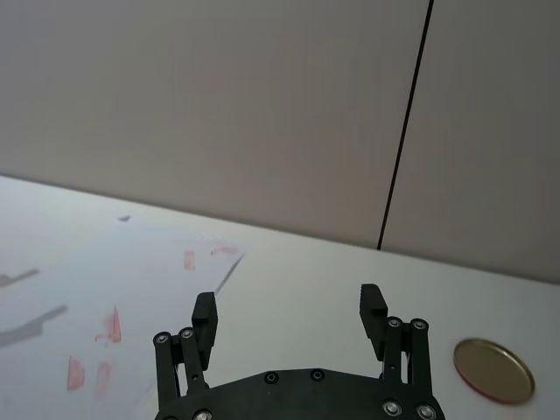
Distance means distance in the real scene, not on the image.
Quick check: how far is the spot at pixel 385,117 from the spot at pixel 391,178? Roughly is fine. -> approx. 0.08 m
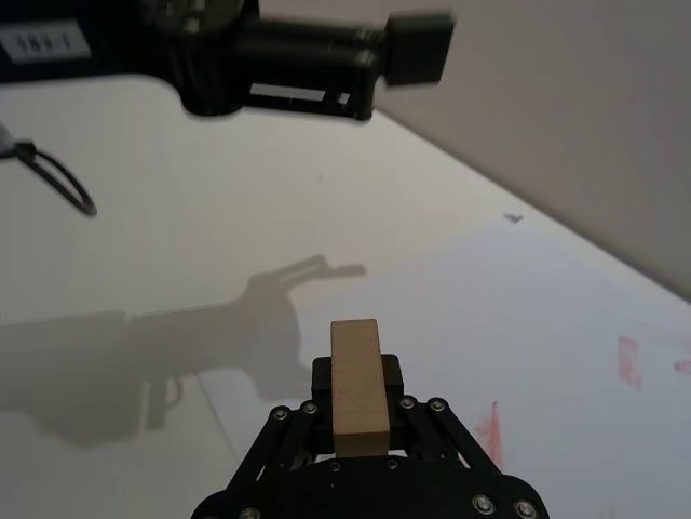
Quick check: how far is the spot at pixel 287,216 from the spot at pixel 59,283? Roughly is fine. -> approx. 0.17 m
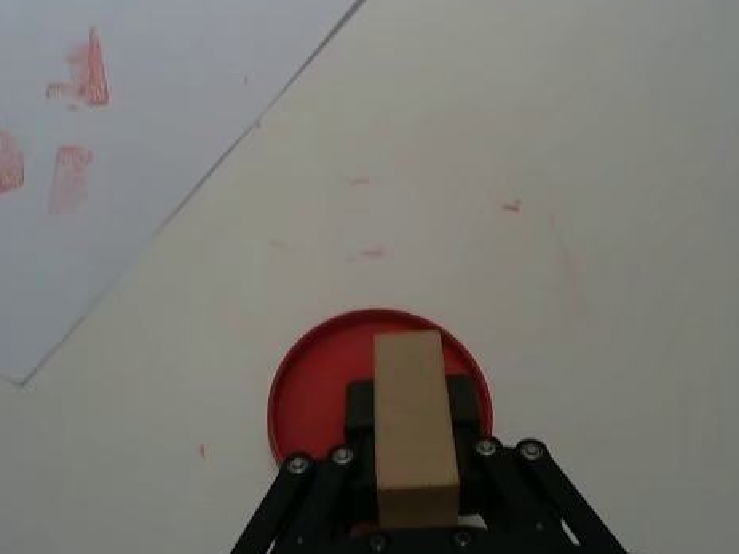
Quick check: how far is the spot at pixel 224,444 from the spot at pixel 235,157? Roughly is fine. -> approx. 0.11 m
